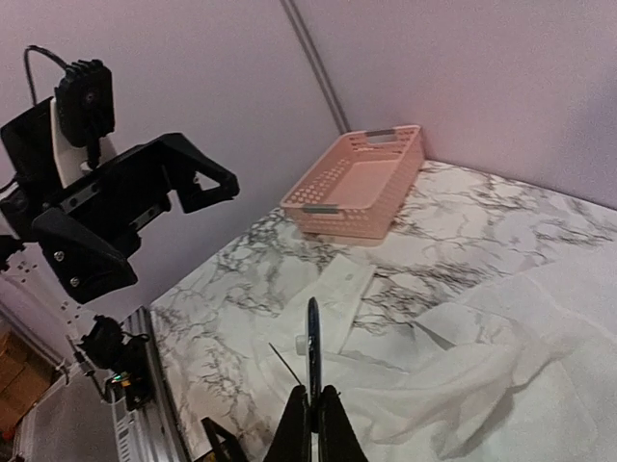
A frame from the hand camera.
Prompt: What is the distance between the camera and the point at x=320, y=411?
A: 7.6 centimeters
B: 10.8 centimeters
Response: A

Prompt: What's the straight distance from the point at x=181, y=240 over to the point at x=62, y=282?
A: 61.4 centimeters
B: 33.3 centimeters
Response: A

Prompt: Estimate the camera's range to the point at x=181, y=240.
A: 38.0 centimeters
B: 76.3 centimeters
Response: B

Prompt: What's the depth to the point at x=324, y=335?
A: 27.0 centimeters
B: 76.7 centimeters
C: 45.5 centimeters
Response: C

Prompt: distance from camera to the point at x=300, y=334?
A: 47.4 centimeters
B: 15.1 centimeters
C: 26.7 centimeters
D: 83.9 centimeters
Response: A

Prompt: The point at x=62, y=282: less than 30 centimeters from camera?
A: No
B: Yes
Response: B

